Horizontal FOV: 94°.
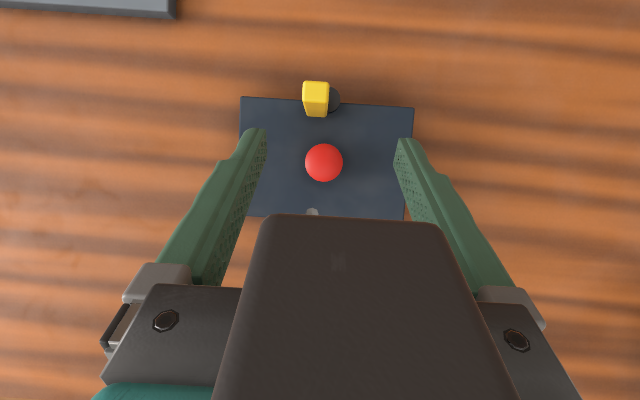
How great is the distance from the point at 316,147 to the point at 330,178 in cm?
2.3

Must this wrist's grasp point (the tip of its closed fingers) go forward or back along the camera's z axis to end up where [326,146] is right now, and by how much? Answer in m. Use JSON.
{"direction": "forward", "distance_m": 0.039}

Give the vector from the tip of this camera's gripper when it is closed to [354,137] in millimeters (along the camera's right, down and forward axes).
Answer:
(19, -17, 59)

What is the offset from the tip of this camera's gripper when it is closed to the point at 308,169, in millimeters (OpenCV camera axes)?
(-14, 8, 41)

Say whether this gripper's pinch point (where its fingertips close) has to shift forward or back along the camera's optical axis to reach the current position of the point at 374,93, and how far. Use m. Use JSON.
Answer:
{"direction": "forward", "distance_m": 0.093}

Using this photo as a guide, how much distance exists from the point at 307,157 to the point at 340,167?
24 mm

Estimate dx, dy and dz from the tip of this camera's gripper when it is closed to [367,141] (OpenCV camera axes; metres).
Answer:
(0.029, -0.015, 0.059)

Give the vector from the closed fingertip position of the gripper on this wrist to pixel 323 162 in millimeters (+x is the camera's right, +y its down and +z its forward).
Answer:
(-4, 4, 38)

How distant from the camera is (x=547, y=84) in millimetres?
258

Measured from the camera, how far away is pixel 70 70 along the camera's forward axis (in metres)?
0.258

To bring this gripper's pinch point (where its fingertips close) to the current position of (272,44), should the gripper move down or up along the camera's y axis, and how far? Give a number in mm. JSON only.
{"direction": "up", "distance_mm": 102}

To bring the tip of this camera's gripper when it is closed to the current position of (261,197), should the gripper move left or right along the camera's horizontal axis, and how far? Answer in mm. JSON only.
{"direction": "left", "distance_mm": 51}

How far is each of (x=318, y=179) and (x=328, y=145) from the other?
24 millimetres

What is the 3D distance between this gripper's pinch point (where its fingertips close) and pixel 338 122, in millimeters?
65

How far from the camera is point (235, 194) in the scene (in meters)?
0.110

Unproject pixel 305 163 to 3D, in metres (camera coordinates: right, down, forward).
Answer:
(-0.010, -0.025, 0.207)

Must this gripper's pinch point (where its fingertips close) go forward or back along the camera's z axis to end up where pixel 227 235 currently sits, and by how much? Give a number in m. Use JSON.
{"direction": "back", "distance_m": 0.065}

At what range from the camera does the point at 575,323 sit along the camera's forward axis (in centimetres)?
28.5

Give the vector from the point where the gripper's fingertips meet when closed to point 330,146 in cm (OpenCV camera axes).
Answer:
(0.1, -0.7, 3.9)

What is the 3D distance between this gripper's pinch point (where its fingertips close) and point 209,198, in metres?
0.080
